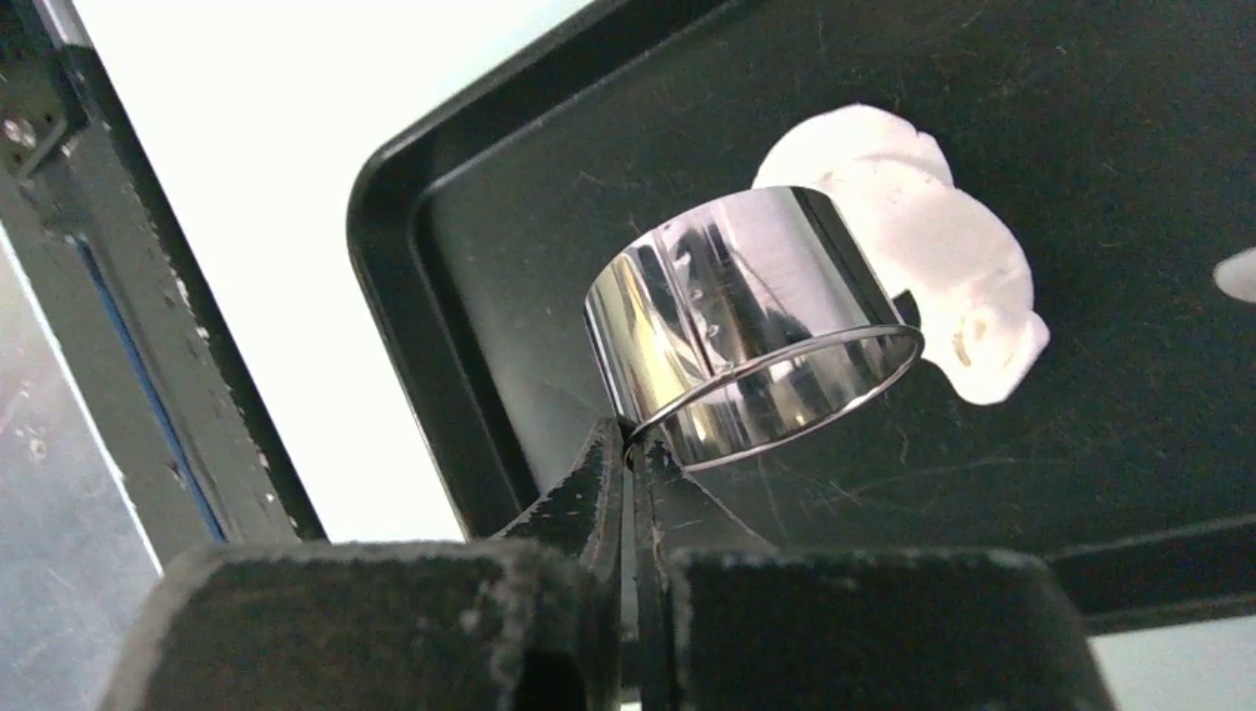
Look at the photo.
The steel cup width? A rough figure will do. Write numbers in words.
six centimetres
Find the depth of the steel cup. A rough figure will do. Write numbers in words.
twelve centimetres
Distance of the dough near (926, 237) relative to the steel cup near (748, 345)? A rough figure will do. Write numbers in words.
eleven centimetres
